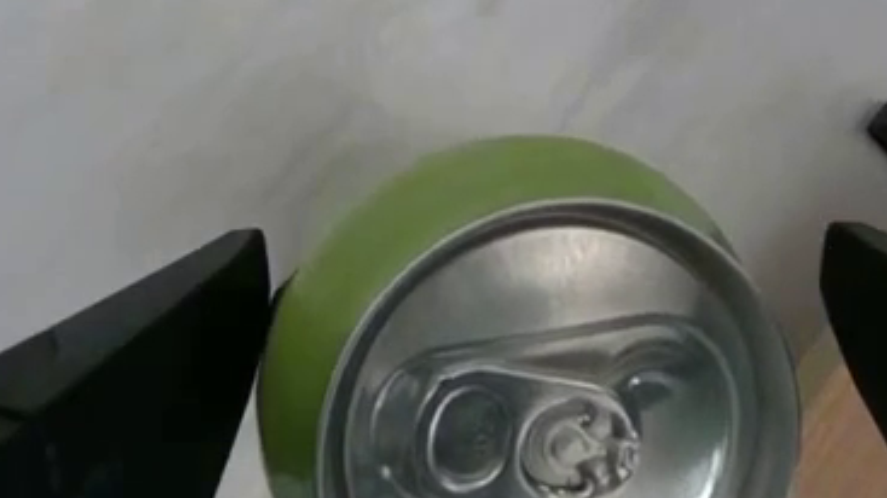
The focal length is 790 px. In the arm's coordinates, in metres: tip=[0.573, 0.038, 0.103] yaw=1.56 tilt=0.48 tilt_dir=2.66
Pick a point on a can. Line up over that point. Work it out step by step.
Can: at (528, 392)
Where the gripper would land: (546, 278)
Error right in the picture ≈ -0.010 m
Error up in the picture ≈ -0.010 m
Picture right, in the arm's axes = (cos(yaw), sin(yaw)) = (cos(1.56), sin(1.56)) = (0.011, 1.000)
Picture up, in the arm's axes = (-sin(yaw), cos(yaw)) = (-1.000, 0.011)
Move = error right × picture right + error up × picture up = -0.010 × (0.011, 1.000) + (-0.010) × (-1.000, 0.011) = (0.010, -0.010) m
Goal = tip + move = (0.573, 0.038) + (0.010, -0.010) = (0.583, 0.028) m
Length of the move = √(0.010² + (-0.010)²) = 0.014 m
Lined up before moving (within 0.02 m)? 0.014 < 0.02, so yes
